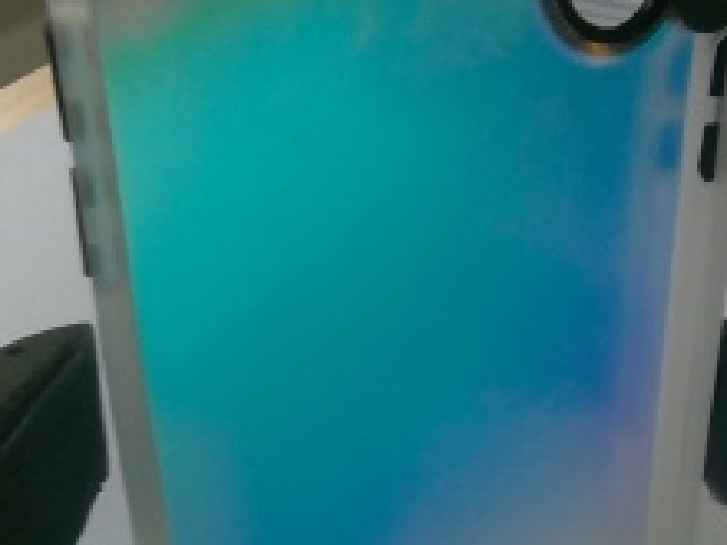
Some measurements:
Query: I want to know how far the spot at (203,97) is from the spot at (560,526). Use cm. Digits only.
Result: 6.3
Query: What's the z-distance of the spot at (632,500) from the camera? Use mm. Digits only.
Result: 88
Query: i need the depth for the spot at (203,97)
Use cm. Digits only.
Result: 6.6
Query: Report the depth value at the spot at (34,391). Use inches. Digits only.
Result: 2.9
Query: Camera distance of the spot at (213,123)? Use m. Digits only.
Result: 0.067
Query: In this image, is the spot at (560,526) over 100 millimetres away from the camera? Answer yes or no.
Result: no
